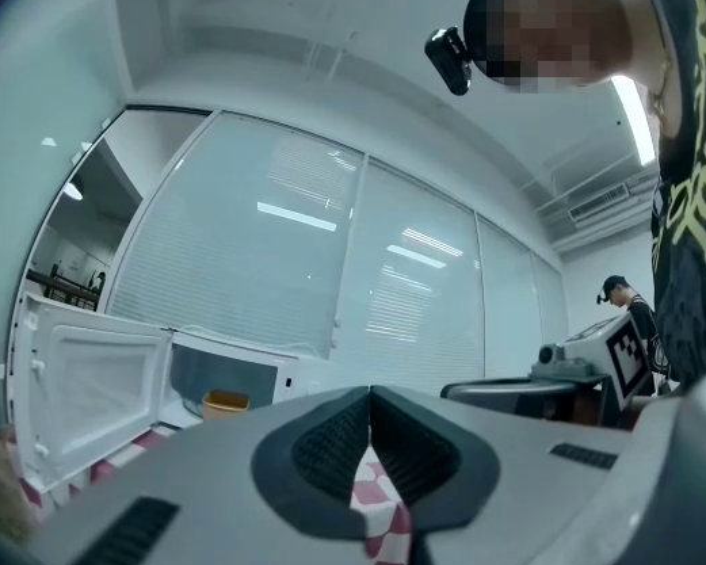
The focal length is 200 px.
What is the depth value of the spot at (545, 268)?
2.06 meters

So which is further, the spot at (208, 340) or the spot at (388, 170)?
The spot at (388, 170)

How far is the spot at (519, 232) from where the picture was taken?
1.96 meters

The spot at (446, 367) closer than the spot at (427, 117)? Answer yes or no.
Yes

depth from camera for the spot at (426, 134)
1.78 meters

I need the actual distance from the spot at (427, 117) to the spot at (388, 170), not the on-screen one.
1.33 meters

